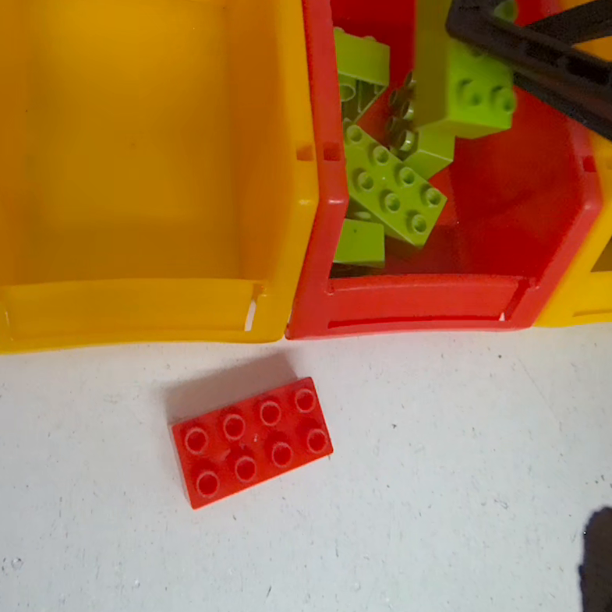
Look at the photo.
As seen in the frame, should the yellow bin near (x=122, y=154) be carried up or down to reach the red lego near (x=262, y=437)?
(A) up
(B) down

B

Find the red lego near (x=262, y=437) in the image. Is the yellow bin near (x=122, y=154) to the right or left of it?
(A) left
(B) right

A

